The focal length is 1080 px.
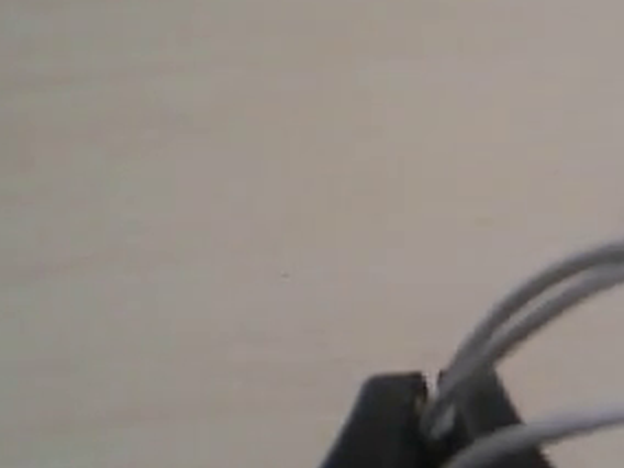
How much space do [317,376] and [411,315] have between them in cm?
4.6

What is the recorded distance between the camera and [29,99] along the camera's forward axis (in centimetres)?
54.1

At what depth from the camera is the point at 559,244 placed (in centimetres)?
45.5

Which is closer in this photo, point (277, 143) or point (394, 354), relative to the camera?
point (394, 354)

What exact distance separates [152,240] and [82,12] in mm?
157

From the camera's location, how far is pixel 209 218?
19.16 inches

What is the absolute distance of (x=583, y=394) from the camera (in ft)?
1.36

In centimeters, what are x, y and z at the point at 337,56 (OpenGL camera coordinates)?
(1.2, 8.9, -53.5)

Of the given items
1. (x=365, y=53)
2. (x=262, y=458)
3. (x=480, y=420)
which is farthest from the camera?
(x=365, y=53)

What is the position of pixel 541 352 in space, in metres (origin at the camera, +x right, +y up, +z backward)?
(0.091, -0.047, -0.428)

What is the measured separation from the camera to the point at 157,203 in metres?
0.49

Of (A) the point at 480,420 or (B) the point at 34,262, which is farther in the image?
(B) the point at 34,262

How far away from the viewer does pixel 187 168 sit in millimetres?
505

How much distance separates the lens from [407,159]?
0.49m

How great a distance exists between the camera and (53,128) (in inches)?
20.81

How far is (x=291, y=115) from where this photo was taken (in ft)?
1.69

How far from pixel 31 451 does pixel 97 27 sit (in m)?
0.23

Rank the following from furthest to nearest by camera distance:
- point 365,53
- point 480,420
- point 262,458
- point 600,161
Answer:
point 365,53
point 600,161
point 262,458
point 480,420

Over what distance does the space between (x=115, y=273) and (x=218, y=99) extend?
0.339ft

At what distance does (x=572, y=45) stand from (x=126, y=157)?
0.727 ft

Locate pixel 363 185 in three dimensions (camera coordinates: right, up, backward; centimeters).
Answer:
(2.3, 2.2, -48.6)

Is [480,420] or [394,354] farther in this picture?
[394,354]

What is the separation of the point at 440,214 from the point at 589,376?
0.10 metres
